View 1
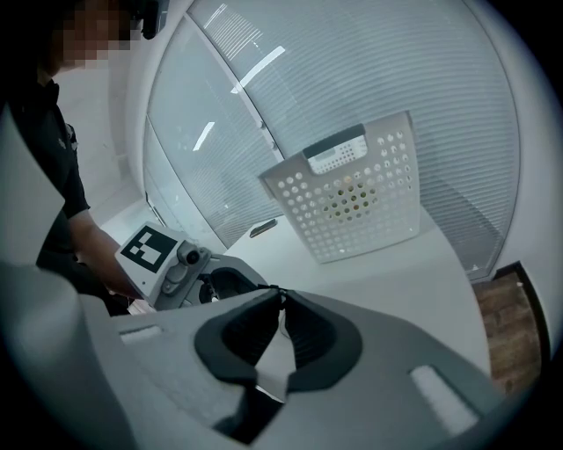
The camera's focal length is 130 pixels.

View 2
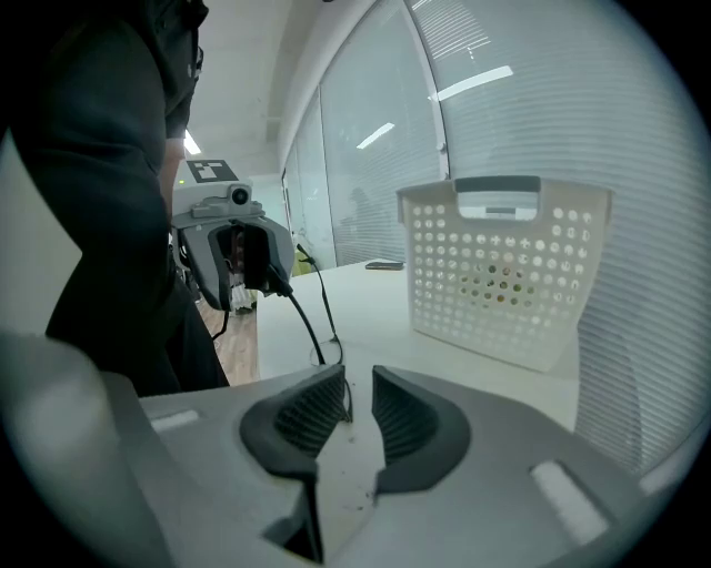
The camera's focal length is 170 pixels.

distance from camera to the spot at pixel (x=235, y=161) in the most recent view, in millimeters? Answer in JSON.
{"estimate_mm": 2632}

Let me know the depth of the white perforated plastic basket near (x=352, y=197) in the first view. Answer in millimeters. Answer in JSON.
{"estimate_mm": 183}

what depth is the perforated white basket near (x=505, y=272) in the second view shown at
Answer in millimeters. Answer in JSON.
{"estimate_mm": 143}

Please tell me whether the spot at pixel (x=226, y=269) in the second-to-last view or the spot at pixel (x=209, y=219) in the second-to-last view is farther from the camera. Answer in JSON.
{"estimate": "spot at pixel (x=209, y=219) in the second-to-last view"}

